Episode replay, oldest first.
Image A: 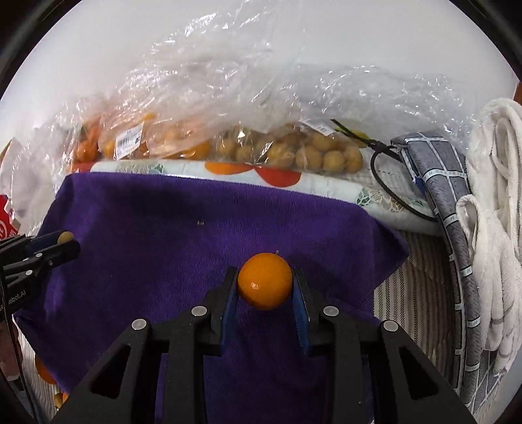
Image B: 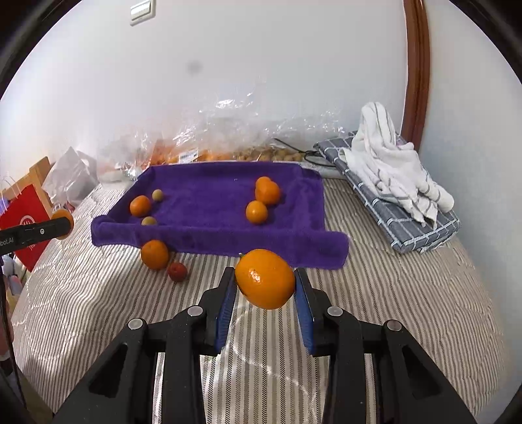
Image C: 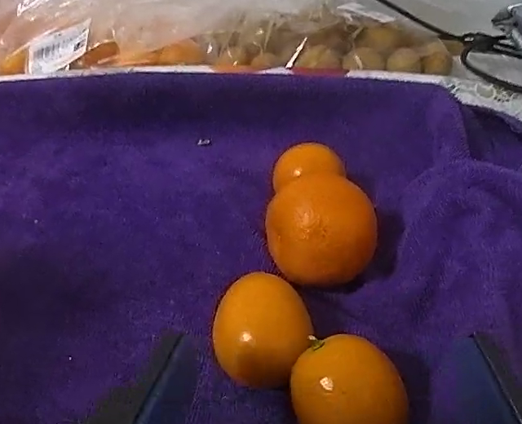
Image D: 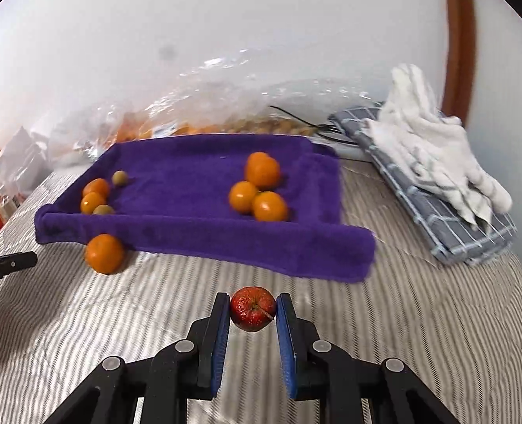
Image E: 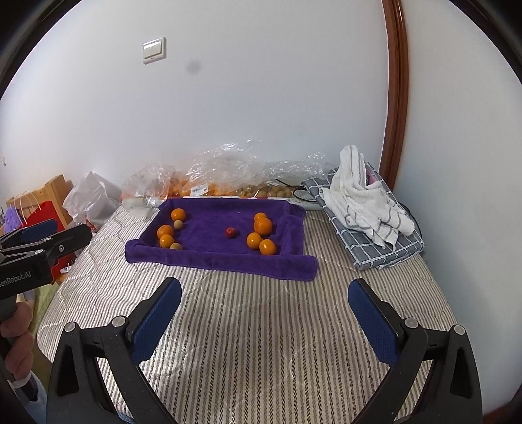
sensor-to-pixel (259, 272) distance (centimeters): 36.0
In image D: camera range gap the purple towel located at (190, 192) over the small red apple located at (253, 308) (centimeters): 18.7
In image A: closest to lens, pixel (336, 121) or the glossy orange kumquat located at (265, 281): glossy orange kumquat located at (265, 281)
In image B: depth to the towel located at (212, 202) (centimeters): 33.9
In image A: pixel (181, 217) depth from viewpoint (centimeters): 15.8
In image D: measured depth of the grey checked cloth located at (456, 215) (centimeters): 22.0
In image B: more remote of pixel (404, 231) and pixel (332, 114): pixel (332, 114)
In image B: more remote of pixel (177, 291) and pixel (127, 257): pixel (127, 257)
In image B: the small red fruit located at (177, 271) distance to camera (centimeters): 21.4
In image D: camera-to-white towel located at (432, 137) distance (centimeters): 23.5
